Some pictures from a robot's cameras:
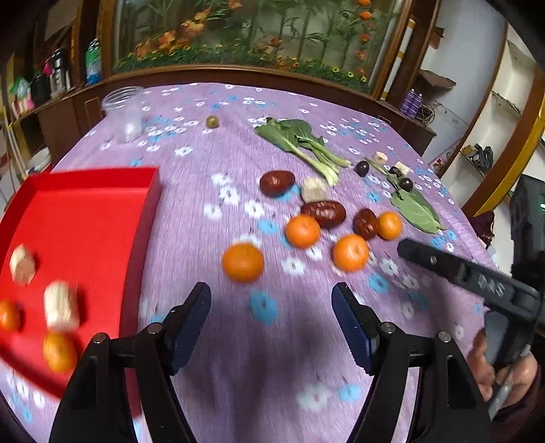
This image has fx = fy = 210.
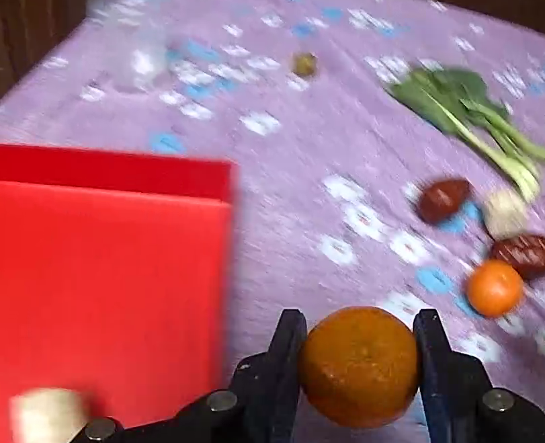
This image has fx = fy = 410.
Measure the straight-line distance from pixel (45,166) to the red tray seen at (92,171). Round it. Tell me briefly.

approx 4 cm

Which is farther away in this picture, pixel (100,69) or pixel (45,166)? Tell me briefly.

Pixel (100,69) is the farther one.

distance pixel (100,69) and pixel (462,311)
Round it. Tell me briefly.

Approximately 37 cm.

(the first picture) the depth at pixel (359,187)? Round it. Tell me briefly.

Roughly 29 cm from the viewpoint.

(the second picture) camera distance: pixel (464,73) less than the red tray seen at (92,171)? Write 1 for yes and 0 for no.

0

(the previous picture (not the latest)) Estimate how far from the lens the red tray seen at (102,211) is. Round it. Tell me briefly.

About 18 cm from the camera.

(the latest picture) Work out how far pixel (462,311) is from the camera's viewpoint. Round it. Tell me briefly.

Depth: 21 cm.

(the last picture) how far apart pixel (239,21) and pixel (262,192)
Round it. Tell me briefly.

Roughly 28 cm in a straight line.

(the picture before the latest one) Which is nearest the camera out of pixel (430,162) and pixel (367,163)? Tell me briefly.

Pixel (367,163), it seems.

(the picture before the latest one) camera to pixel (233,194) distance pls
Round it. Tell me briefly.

The depth is 23 cm.

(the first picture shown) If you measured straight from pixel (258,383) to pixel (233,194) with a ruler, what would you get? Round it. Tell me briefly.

I'd say 19 cm.

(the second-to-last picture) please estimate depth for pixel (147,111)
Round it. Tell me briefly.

Approximately 35 cm.

